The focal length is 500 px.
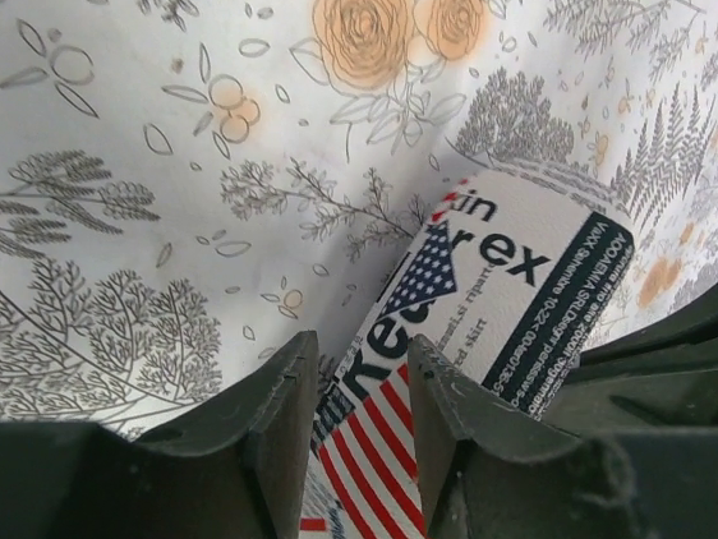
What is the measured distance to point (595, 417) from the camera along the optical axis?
18.0 centimetres

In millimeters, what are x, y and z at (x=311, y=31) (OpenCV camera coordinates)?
(-14, -69, 144)

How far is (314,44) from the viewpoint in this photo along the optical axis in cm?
14.7

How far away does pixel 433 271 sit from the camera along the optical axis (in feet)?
0.54

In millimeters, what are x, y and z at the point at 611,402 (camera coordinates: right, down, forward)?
(91, 48, 177)

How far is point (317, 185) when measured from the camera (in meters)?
0.17

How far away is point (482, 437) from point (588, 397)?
0.13 metres

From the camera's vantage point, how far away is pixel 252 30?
134mm

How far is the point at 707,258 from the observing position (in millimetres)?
487

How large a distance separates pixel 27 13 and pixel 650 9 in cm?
27.9

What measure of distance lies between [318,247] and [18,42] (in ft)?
0.32

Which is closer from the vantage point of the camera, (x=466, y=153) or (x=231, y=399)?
(x=231, y=399)

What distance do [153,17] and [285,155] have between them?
0.05 metres

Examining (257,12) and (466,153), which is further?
(466,153)

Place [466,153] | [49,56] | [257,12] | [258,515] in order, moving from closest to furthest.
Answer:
1. [258,515]
2. [49,56]
3. [257,12]
4. [466,153]

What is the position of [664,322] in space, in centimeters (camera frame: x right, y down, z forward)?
(12.2, 2.1, 19.4)

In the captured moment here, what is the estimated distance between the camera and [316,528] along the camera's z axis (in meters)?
0.16

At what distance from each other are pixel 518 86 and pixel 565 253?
93 mm

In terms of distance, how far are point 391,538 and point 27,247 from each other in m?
0.13

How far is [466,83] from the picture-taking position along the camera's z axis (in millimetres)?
191

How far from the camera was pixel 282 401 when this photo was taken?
0.10 meters

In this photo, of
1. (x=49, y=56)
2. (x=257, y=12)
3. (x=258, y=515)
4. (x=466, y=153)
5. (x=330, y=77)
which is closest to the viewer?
(x=258, y=515)

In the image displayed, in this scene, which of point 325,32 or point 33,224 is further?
point 325,32
